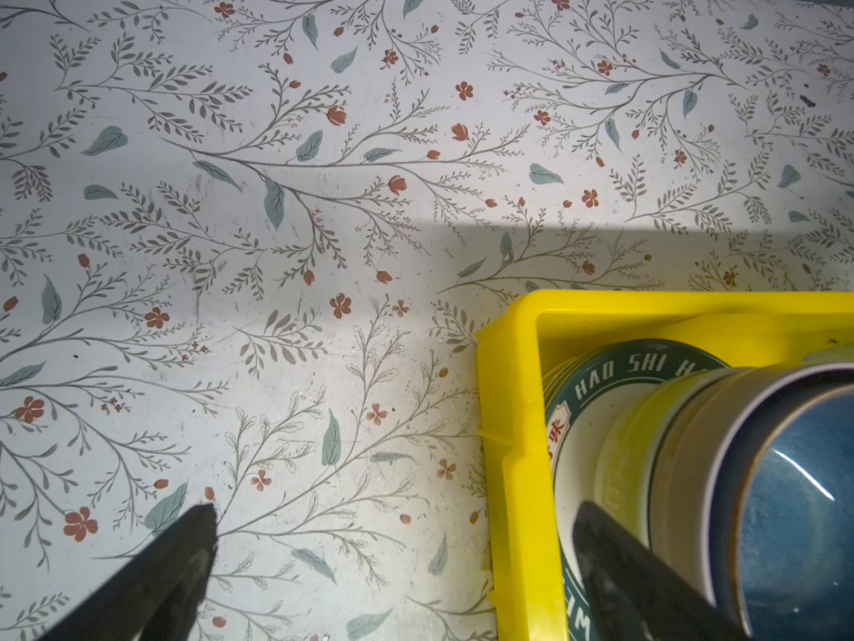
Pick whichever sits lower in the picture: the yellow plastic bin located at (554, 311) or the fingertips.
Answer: The fingertips.
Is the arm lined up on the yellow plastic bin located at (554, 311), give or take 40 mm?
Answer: No.
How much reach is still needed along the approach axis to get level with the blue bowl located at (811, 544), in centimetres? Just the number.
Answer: 5.9
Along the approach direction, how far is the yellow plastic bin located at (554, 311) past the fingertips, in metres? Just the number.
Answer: 0.109
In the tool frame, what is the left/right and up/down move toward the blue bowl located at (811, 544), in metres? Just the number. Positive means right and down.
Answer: (0.225, 0.101)
